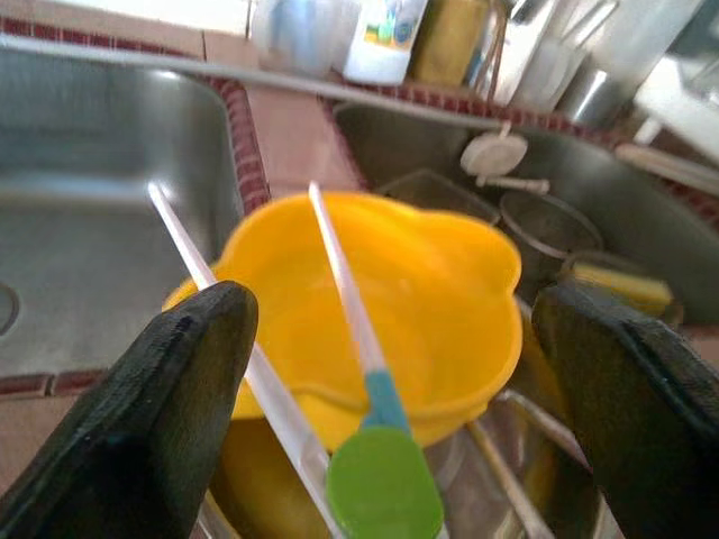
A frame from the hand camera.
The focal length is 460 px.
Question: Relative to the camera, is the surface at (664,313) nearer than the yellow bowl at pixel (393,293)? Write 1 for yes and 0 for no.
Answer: 0

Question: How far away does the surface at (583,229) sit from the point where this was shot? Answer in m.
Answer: approx. 0.575 m

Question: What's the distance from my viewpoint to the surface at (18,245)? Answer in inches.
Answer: approx. 15.4 in

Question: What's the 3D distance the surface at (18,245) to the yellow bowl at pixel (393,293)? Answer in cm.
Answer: approx. 36.4 cm

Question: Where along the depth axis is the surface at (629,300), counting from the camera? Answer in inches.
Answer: approx. 17.3 in

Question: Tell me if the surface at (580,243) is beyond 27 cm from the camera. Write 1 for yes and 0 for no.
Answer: 1

